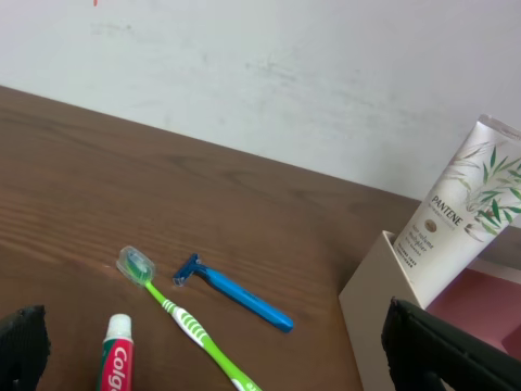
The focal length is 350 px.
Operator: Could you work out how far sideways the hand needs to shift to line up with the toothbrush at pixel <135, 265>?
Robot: left by 0.066 m
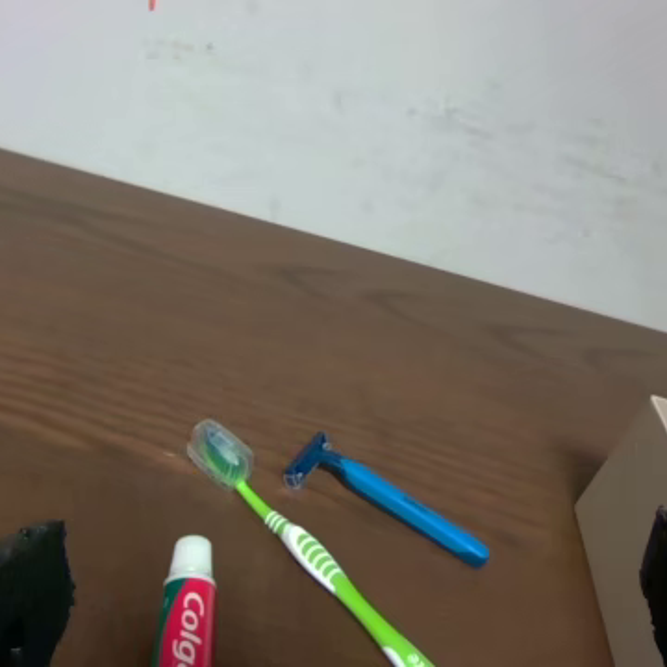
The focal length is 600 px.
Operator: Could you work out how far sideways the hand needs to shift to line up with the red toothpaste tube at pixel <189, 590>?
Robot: left by 0.062 m
